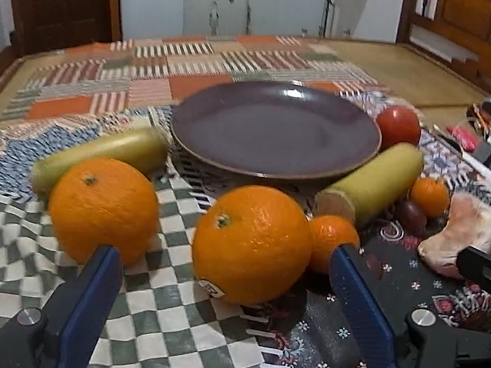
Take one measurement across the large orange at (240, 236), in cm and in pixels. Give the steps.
Actual size ≈ 5.6 cm
Edges: (211, 208), (292, 285)
Size in pixels = √((292 - 211)² + (285 - 208)²) = 112 px
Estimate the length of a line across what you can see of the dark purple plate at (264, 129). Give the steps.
Actual size ≈ 18.9 cm
Edges: (173, 119), (381, 141)
Size in pixels = √((381 - 173)² + (141 - 119)²) = 209 px
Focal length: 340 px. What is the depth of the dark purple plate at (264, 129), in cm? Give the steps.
Distance from the camera = focal length · actual size / size in pixels = 340 · 18.9 / 209 = 30.7 cm
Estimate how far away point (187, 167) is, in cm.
28.4
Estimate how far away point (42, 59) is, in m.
1.140
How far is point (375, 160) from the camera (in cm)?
24.1
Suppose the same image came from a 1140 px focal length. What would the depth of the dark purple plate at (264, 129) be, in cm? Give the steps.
Distance from the camera = focal length · actual size / size in pixels = 1140 · 18.9 / 209 = 103.1 cm
